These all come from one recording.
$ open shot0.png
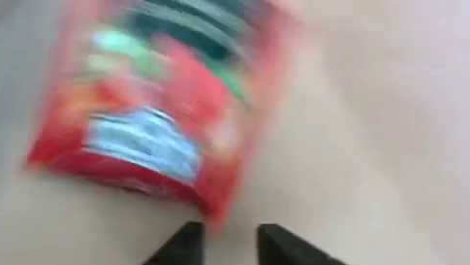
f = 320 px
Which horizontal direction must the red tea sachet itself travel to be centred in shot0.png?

right

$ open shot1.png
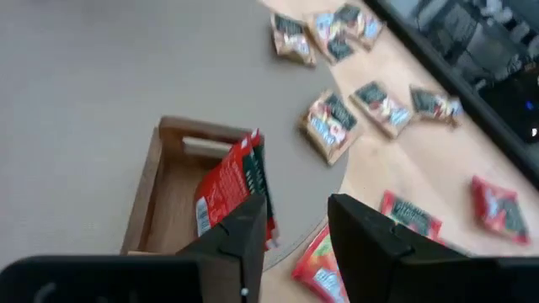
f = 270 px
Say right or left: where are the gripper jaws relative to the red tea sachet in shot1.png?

left

